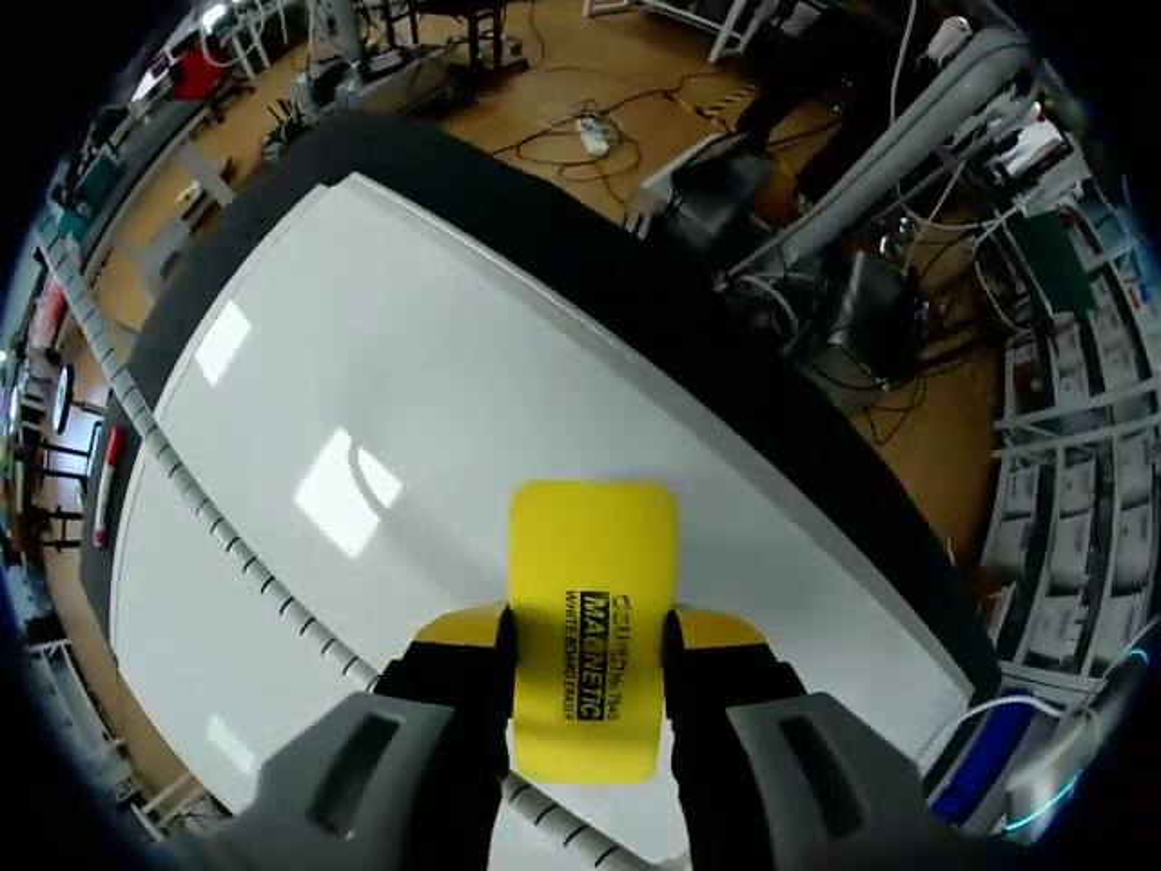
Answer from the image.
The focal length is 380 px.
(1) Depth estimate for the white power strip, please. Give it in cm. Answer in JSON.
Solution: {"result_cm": 114.7}
